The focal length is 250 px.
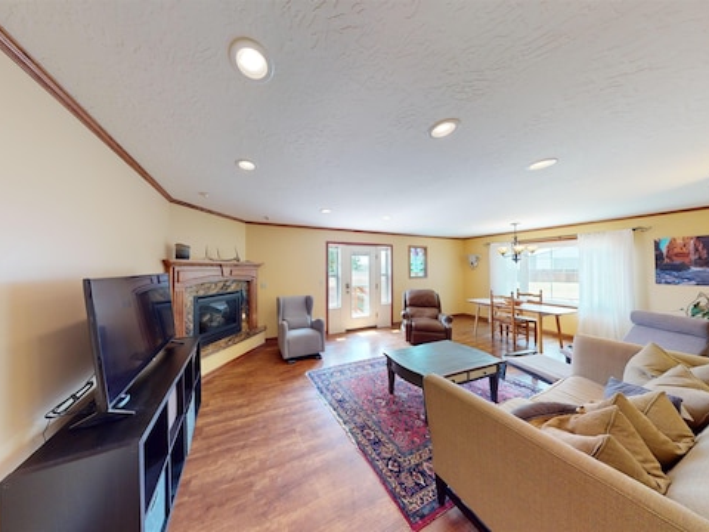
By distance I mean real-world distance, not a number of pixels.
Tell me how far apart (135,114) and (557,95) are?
208 centimetres

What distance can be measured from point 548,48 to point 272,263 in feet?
12.0

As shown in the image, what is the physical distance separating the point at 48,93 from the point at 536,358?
4078mm

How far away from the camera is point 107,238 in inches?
50.9

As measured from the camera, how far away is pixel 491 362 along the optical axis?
2487 millimetres

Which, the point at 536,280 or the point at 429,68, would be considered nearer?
the point at 429,68

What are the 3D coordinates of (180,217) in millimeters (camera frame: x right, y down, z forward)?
(-2097, -562, 2542)

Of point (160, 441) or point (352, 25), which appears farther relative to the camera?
point (160, 441)

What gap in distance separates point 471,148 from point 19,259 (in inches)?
95.0

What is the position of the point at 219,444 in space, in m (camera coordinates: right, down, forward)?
(-1.06, 1.34, 1.69)

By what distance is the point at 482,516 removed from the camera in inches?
48.5

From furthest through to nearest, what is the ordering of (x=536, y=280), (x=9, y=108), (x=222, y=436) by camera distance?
(x=536, y=280) > (x=222, y=436) > (x=9, y=108)

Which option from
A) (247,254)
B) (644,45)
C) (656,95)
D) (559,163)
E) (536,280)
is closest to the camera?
(644,45)

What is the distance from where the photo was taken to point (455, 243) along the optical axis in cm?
639

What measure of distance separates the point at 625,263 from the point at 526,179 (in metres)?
3.28

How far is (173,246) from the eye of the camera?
7.92ft

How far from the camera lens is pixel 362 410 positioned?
228 centimetres

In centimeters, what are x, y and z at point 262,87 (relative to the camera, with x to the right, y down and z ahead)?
(-44, -79, 103)

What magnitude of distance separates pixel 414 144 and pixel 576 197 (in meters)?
2.52

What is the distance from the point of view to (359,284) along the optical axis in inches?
193

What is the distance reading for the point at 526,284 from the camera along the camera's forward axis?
5634 mm

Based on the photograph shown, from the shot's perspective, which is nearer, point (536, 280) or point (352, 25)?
point (352, 25)

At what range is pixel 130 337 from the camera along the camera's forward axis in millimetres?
1083
